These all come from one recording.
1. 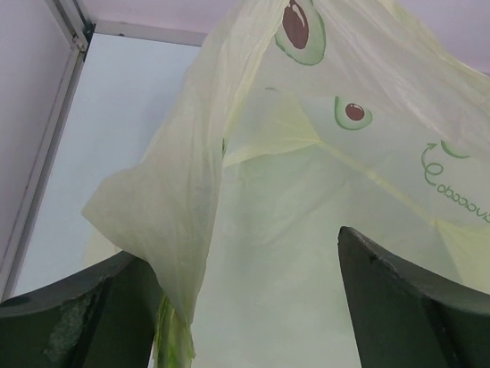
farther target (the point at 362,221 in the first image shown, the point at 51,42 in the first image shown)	The point at 51,42 in the first image shown.
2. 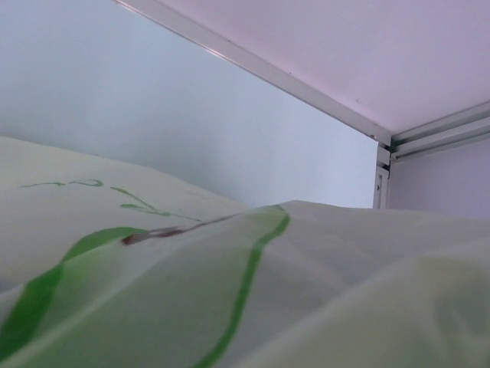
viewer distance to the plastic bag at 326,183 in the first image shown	40.0 centimeters.
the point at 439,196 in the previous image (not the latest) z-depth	39.9 centimeters.
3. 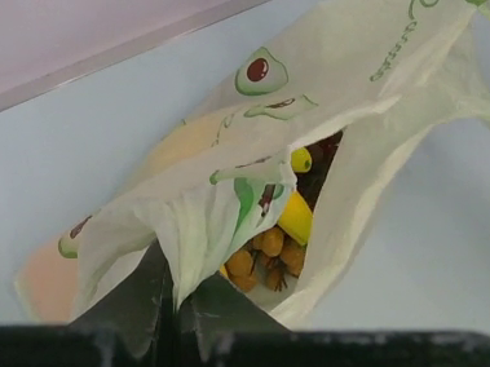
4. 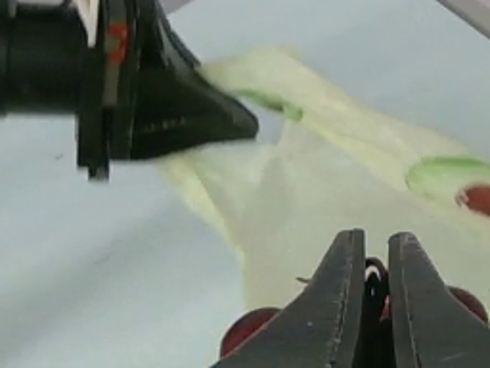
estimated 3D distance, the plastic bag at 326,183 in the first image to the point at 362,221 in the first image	5.8 centimeters.
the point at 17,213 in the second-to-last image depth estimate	48.0 centimeters.
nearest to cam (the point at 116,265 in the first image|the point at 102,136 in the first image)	The point at 116,265 in the first image.
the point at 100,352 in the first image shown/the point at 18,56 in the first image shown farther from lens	The point at 18,56 in the first image shown.
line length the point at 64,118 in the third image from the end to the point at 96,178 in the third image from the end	5.2 centimeters.
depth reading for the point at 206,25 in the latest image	79.0 centimeters.
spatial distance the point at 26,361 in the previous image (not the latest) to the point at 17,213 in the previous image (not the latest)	49.3 centimeters.
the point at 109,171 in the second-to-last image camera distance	50.7 centimeters.
